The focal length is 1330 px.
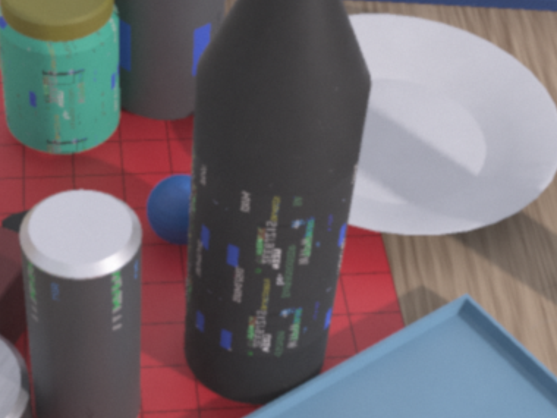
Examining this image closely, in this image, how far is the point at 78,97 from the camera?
0.766m

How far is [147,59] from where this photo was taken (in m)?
0.790

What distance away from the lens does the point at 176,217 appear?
0.728 metres

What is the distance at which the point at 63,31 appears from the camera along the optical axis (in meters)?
0.733

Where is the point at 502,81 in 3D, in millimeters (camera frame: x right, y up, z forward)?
(142, 81, 857)

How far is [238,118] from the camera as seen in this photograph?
551 mm

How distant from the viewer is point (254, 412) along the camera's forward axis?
26.00 inches

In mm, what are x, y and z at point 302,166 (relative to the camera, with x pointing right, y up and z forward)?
(10, 18, 564)

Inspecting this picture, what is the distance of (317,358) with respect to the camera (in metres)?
0.680

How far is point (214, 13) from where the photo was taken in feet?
2.574

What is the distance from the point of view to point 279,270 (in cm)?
60.8
